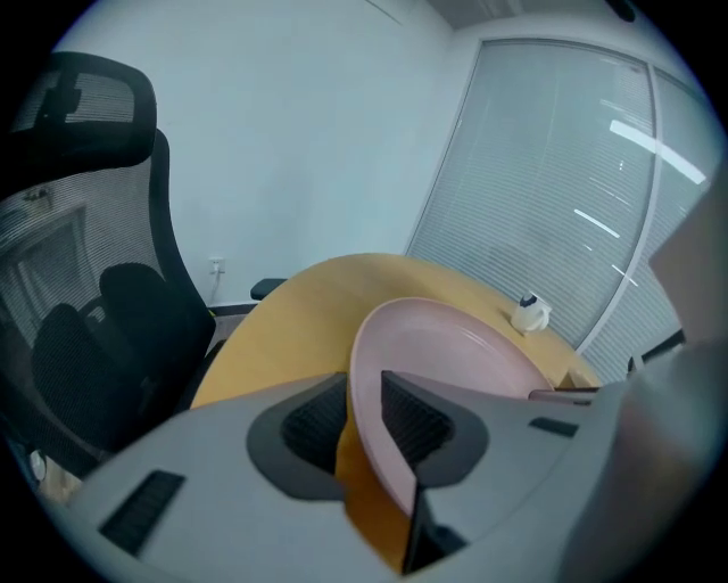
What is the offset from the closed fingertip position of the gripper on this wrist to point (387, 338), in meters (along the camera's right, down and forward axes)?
(0.013, -0.009, 0.049)

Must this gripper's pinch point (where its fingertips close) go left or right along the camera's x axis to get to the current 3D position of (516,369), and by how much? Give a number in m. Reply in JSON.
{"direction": "right", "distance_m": 0.188}

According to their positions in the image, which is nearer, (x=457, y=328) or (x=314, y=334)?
(x=314, y=334)

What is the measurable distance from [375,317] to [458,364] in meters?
0.113

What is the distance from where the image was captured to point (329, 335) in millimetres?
158

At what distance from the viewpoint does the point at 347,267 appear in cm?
32.3

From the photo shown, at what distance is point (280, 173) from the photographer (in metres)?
0.668

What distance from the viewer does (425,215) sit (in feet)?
3.331

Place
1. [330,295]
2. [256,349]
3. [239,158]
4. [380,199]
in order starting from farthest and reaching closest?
[380,199], [239,158], [330,295], [256,349]

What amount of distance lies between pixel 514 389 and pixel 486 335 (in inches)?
3.21

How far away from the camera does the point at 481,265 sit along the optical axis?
78.5 cm

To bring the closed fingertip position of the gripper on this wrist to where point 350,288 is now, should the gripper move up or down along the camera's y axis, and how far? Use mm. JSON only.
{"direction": "up", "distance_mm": 59}

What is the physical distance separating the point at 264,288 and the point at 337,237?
2.262ft

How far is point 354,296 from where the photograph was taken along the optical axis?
23.4 centimetres

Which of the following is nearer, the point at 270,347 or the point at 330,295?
the point at 270,347

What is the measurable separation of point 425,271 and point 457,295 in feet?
0.396

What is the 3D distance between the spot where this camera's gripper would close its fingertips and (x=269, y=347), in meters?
0.089

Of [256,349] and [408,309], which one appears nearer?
[256,349]

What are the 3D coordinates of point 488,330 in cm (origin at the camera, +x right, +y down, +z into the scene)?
(16.5, 5.1, 19.9)

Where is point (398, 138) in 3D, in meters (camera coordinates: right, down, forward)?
(0.185, -0.868, 0.761)

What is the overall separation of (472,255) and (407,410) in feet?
3.134

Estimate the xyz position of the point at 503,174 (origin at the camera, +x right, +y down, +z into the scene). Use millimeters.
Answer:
(694, -596, 623)

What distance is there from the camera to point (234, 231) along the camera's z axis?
717 millimetres

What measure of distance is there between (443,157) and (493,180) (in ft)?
1.183

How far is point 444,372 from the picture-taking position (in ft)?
0.523

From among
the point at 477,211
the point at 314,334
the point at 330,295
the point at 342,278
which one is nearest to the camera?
the point at 314,334

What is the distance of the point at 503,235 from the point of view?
0.681m
